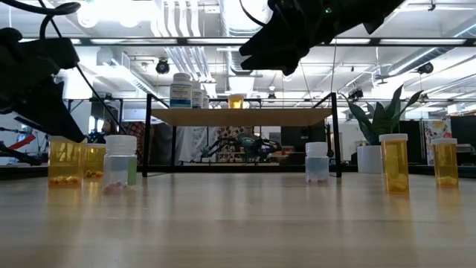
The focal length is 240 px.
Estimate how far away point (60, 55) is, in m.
0.318
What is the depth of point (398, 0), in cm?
36.6
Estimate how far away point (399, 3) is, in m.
0.373
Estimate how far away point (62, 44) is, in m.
0.320
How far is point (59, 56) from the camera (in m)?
0.317
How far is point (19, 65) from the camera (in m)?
0.238
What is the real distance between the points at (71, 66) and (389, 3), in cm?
49.4
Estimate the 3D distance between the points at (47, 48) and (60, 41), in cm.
1.9
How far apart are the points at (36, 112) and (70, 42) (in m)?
0.107
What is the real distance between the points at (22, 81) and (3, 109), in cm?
14.9
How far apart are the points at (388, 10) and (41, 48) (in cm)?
50.5
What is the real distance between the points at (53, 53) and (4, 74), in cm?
9.7
